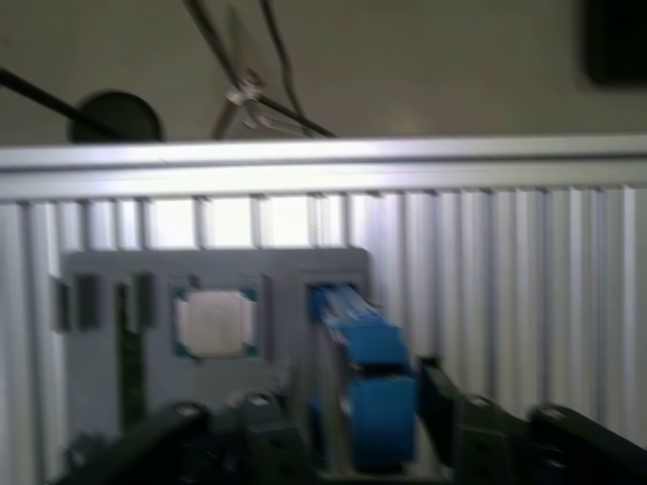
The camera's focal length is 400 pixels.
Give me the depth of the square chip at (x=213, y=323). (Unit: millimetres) That's 256 mm.
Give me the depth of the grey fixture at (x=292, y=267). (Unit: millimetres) 271 mm or so.
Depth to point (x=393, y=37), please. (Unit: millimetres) Roughly 1105 mm from the viewpoint.
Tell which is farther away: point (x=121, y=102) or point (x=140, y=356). The farther one is point (x=121, y=102).
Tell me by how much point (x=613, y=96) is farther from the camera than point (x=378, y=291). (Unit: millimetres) Close to 855 mm.
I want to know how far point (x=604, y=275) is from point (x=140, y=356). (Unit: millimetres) Best guess: 331 mm.
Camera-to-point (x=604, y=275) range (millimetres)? Somewhere near 290 mm.
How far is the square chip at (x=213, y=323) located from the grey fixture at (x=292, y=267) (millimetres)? 63 mm
